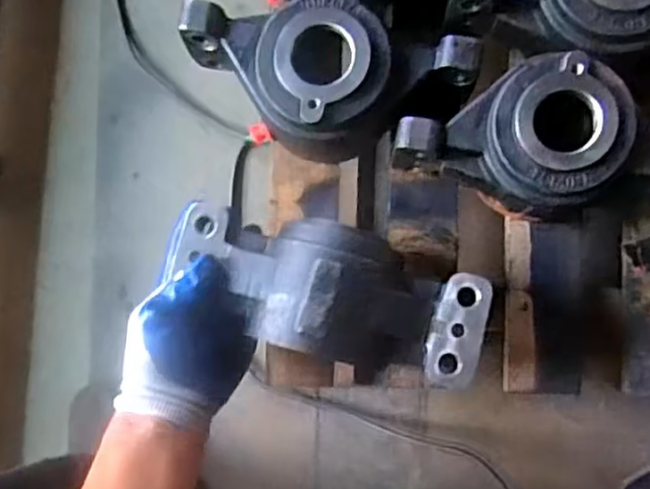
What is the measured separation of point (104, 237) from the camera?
718 mm

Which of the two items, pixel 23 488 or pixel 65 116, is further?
pixel 65 116

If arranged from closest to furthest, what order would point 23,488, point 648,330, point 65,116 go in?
point 23,488 < point 648,330 < point 65,116

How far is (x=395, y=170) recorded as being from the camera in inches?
23.63

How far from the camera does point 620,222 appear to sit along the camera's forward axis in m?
0.60

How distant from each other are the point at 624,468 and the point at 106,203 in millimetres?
579

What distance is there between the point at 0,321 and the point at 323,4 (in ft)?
1.56

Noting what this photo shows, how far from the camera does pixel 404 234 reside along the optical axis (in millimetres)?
594

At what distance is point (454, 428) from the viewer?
2.226 feet

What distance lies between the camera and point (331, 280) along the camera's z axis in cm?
47.6

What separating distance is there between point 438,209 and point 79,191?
38.0cm

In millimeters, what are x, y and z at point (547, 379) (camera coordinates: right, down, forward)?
(188, 116, 576)

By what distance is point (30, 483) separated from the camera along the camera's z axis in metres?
0.50

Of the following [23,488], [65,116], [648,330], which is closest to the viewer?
[23,488]

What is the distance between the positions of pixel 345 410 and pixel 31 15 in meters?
0.53

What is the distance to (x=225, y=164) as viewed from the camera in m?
0.72

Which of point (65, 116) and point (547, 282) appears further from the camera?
point (65, 116)

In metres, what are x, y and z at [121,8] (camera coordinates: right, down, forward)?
(-0.217, -0.247, 0.756)

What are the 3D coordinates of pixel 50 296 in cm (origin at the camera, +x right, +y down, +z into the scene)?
(-28.6, 5.6, 70.9)

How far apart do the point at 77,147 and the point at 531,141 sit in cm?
47.2

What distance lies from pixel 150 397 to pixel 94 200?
0.31 meters

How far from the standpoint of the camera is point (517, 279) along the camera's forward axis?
588mm

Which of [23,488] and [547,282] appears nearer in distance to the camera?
[23,488]
